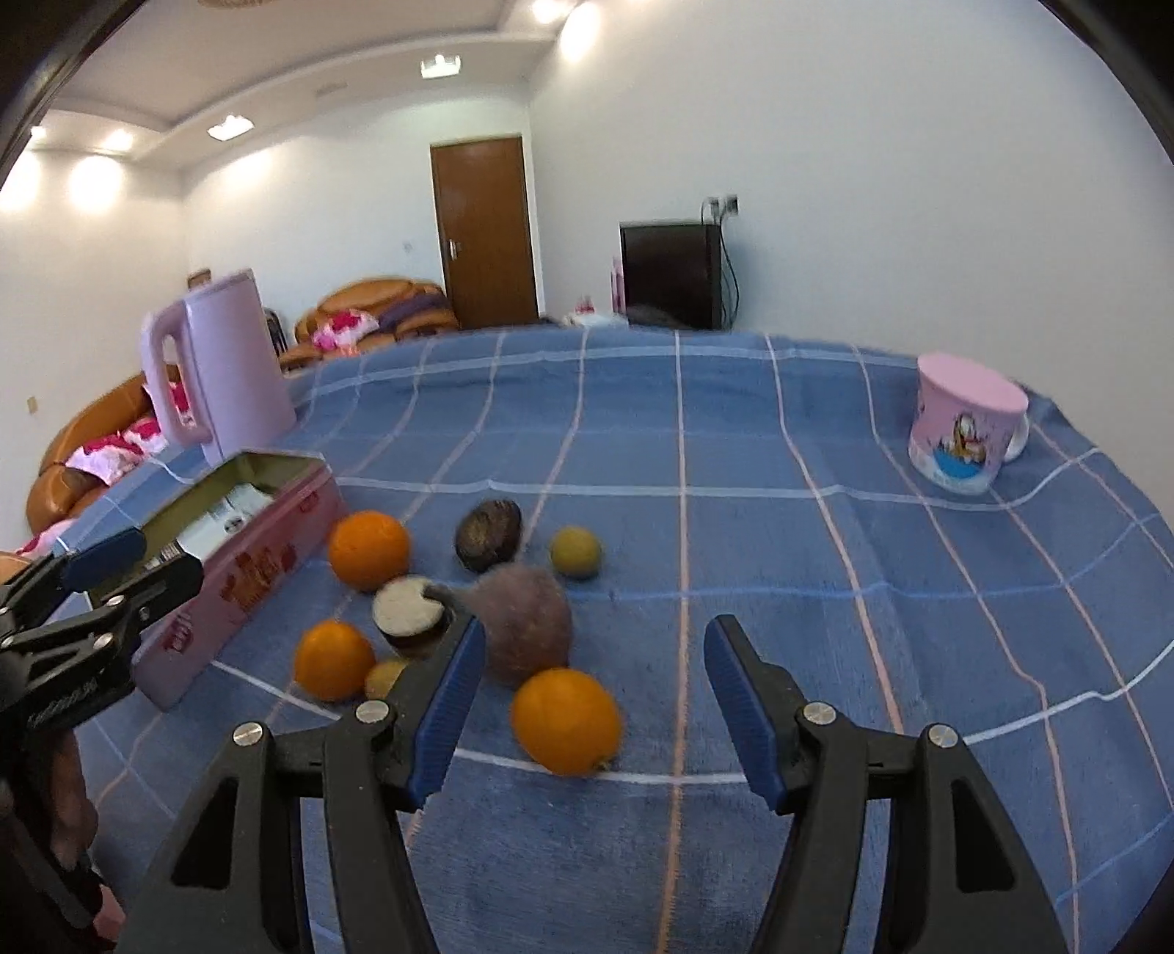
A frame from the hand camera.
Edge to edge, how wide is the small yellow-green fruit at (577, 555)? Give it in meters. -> 0.026
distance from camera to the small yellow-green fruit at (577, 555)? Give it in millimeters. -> 219
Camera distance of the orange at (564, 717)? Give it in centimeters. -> 13.4
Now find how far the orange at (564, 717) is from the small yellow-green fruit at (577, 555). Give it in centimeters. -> 9.6
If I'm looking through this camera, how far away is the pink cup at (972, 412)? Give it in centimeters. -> 22.7
